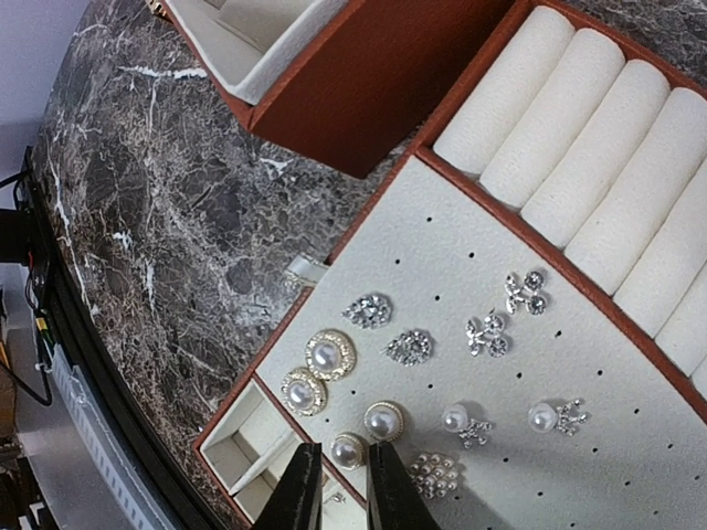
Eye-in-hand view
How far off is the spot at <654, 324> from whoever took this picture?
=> around 2.6 inches
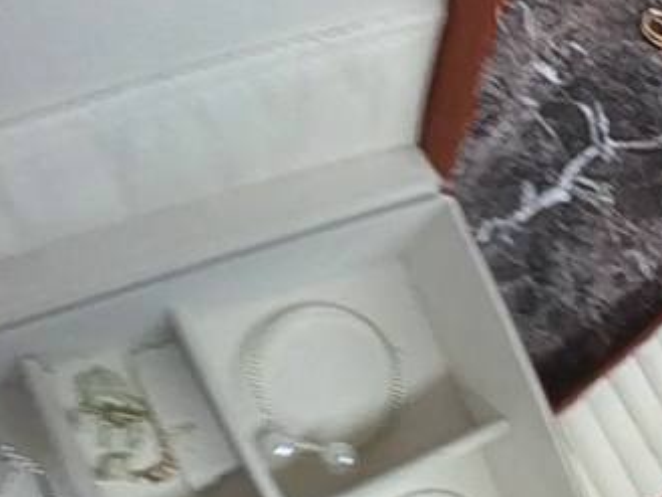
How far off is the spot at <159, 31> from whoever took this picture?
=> around 6.1 inches
